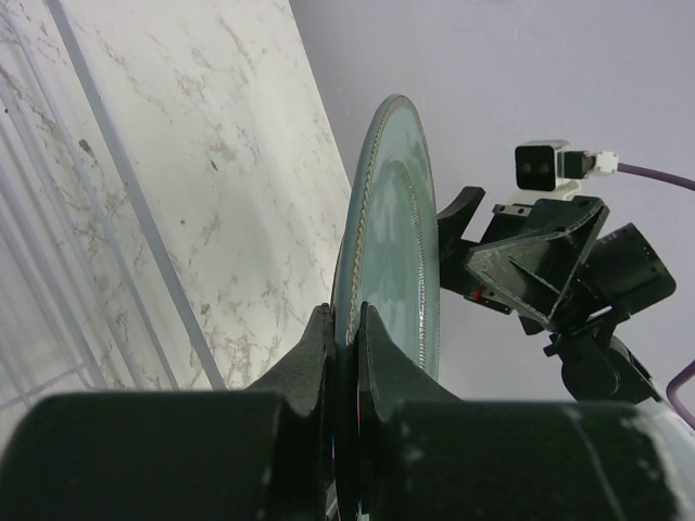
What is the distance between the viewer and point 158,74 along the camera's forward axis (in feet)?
1.31

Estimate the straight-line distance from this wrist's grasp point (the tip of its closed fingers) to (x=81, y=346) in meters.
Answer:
0.24

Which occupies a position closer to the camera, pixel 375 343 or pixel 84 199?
pixel 375 343

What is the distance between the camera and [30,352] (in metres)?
0.27

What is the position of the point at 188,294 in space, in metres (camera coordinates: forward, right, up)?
(0.378, -0.147, -0.029)

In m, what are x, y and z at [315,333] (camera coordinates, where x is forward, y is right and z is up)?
(0.112, -0.010, -0.019)

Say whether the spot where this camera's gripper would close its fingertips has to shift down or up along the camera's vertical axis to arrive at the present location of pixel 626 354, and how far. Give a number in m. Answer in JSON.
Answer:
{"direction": "down", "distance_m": 0.063}

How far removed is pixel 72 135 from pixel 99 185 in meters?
0.04

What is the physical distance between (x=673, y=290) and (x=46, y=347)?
0.47 m

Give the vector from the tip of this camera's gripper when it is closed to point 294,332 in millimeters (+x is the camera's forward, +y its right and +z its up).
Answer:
(340, -66, -62)

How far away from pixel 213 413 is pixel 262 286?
436mm

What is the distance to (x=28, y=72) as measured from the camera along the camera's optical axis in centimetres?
30.2

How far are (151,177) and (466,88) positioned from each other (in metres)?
0.48

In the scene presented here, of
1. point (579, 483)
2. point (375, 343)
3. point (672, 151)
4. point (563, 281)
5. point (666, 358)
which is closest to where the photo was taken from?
point (579, 483)

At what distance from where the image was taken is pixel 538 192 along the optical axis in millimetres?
380

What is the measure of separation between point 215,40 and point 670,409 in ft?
1.92

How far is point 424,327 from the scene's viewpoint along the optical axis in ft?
0.92

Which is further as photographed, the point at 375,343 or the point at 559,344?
the point at 559,344

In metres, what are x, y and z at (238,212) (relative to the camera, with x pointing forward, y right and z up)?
(0.454, -0.123, 0.053)

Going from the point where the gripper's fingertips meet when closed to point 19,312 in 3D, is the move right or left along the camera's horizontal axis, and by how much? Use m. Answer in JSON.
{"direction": "left", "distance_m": 0.210}

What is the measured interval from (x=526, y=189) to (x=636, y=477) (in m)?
0.39

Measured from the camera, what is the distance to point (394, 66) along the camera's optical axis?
67.5 cm

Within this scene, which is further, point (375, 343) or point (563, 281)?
point (563, 281)

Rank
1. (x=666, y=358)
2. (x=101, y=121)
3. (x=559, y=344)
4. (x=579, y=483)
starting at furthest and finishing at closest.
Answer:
1. (x=666, y=358)
2. (x=559, y=344)
3. (x=101, y=121)
4. (x=579, y=483)

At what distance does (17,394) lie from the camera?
0.841 feet

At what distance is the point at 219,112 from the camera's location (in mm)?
462

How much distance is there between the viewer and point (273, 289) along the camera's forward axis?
474 millimetres
